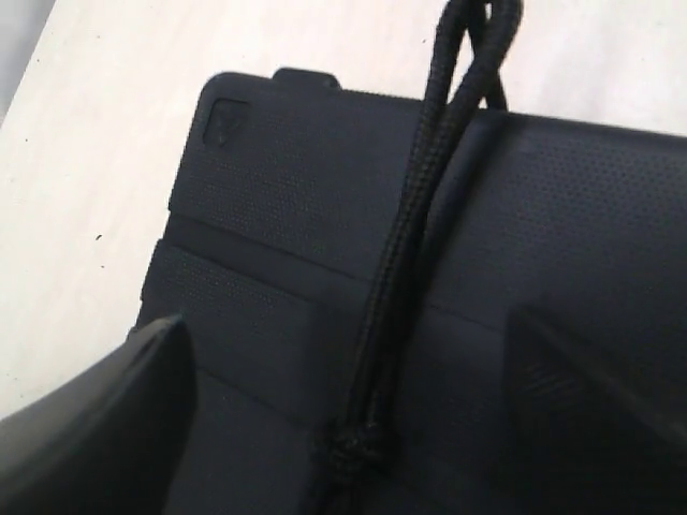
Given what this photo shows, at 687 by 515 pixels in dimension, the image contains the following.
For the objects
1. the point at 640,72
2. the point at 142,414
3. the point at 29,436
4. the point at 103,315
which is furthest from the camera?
the point at 103,315

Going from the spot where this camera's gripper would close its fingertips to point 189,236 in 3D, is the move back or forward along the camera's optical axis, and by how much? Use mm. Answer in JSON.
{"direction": "forward", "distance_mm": 36}

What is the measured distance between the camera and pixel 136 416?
89mm

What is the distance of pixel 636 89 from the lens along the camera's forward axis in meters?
0.214

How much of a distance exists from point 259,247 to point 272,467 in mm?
55

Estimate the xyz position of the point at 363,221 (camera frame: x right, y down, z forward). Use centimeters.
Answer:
(0.5, -0.3, 13.0)

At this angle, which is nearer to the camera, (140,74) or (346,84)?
(346,84)

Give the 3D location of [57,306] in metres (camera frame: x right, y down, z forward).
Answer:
(-0.182, 0.047, 0.342)

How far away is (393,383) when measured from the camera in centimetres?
12.0

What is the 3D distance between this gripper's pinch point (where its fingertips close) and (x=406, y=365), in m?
0.013

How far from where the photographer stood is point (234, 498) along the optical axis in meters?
0.131

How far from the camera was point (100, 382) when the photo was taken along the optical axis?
8.6 cm

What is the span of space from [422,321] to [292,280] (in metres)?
0.036

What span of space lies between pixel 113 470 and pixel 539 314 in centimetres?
8.3

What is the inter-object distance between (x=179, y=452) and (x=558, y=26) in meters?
0.231

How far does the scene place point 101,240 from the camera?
341 millimetres

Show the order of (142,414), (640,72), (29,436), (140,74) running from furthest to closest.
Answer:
1. (140,74)
2. (640,72)
3. (142,414)
4. (29,436)

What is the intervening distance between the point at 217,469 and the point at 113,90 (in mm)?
324

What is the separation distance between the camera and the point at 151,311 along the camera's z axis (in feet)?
0.514

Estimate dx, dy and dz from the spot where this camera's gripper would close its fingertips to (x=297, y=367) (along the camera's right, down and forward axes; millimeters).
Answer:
(-12, 1, 11)

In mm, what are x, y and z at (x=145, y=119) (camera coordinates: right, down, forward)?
(-132, -77, 358)

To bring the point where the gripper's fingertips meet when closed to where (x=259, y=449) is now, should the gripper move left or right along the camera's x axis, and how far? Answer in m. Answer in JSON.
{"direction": "left", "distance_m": 0.022}

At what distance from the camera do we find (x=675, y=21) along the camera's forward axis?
21.7cm

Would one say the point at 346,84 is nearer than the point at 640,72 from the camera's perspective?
No

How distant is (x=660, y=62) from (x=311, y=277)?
175 millimetres

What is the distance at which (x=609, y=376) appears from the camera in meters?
0.085
